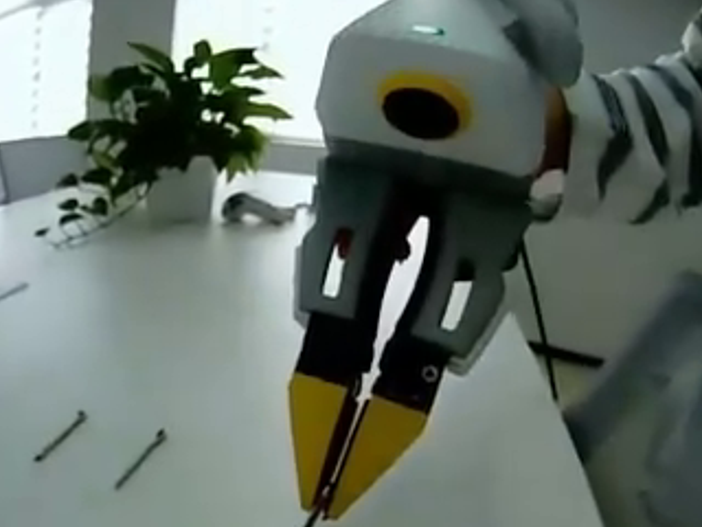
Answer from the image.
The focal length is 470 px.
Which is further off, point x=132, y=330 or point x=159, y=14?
point x=159, y=14

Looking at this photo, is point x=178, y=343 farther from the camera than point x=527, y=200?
Yes.

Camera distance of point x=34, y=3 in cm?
247.9

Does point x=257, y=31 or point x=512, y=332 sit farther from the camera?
point x=257, y=31

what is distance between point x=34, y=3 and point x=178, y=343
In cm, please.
364.1

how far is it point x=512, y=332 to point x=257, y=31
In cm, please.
241.0

